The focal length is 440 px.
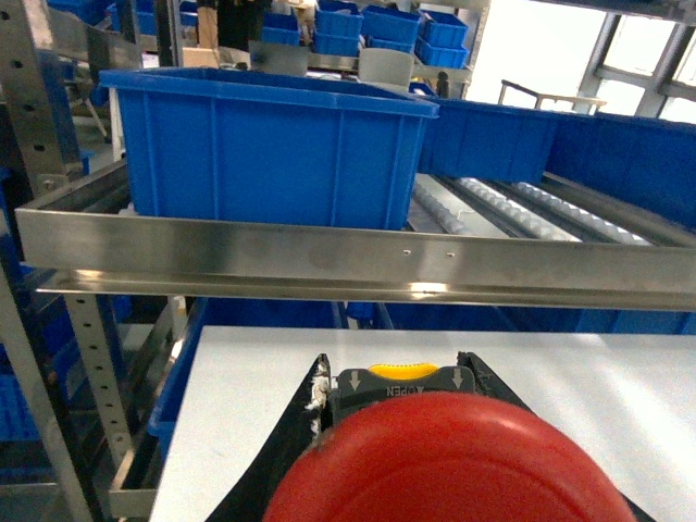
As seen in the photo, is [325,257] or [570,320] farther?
[570,320]

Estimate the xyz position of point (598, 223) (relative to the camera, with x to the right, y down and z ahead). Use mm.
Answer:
(439, -88, 798)

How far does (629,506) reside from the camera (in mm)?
63

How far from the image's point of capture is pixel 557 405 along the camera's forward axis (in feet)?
1.874

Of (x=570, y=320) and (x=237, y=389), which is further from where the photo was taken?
(x=570, y=320)

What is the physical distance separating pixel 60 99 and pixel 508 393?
25.49 inches

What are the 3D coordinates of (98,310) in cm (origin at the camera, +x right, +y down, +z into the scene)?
(-41.3, 6.3, 69.8)

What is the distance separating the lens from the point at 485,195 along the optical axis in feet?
2.968

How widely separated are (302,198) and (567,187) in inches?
28.75

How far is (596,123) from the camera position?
0.997 meters

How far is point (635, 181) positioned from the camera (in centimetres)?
89.5

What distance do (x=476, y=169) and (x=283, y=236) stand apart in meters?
0.684

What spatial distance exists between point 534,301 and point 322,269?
299mm

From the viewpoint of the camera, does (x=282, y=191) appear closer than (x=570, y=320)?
Yes

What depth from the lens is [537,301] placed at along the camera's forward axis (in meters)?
0.608

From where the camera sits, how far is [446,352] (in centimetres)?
62.8

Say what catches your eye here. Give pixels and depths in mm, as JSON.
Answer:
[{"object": "large deep blue bin", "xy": [262, 147], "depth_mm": 473}, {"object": "red button", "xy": [446, 462], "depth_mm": 65}, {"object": "roller shelf", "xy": [511, 208], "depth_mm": 814}]

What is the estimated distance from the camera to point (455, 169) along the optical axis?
103.7cm
